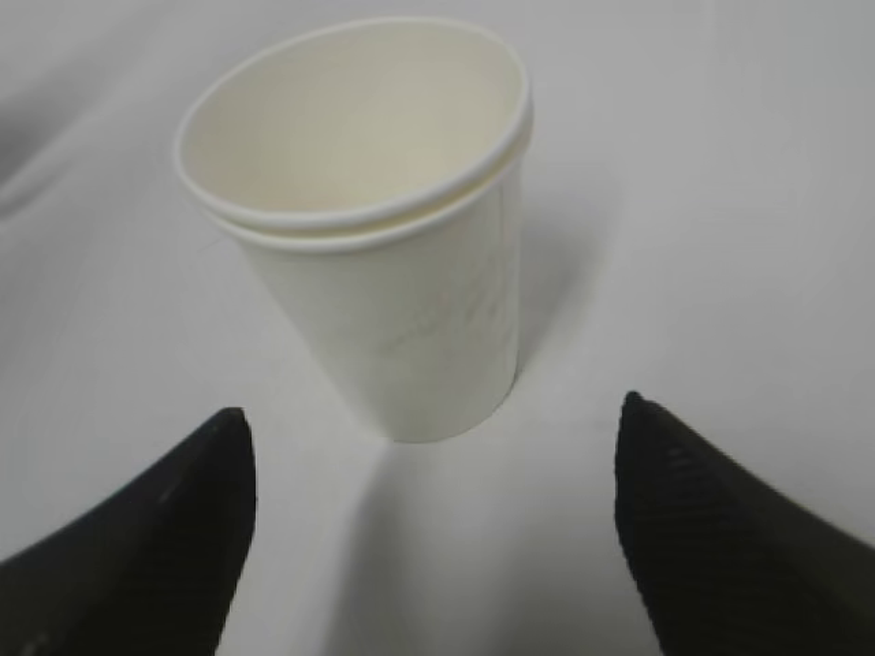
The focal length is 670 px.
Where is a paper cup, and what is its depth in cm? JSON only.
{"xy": [353, 153], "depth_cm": 18.2}
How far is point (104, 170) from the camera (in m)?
0.310
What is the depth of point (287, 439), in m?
0.193
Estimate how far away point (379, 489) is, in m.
0.177
